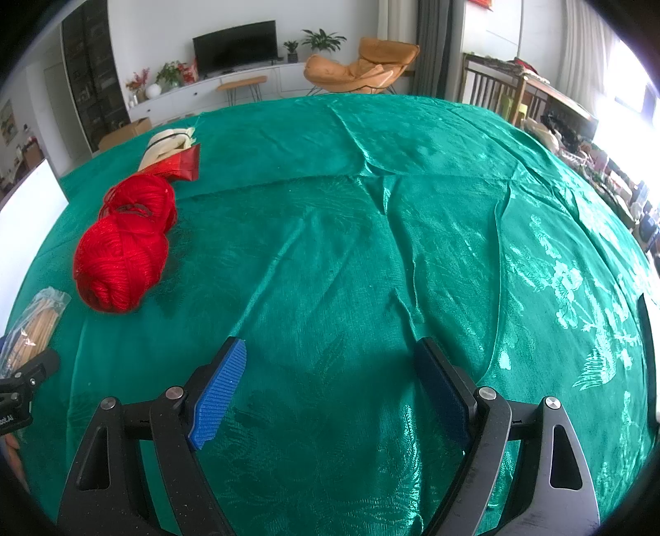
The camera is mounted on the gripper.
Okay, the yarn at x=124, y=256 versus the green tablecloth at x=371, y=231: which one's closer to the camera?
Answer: Closer: the yarn
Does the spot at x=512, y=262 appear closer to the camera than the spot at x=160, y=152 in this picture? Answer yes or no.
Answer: yes
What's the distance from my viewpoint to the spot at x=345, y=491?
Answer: Somewhere near 7.6 cm.
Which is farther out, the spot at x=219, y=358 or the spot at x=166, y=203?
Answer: The spot at x=166, y=203, I'd say.
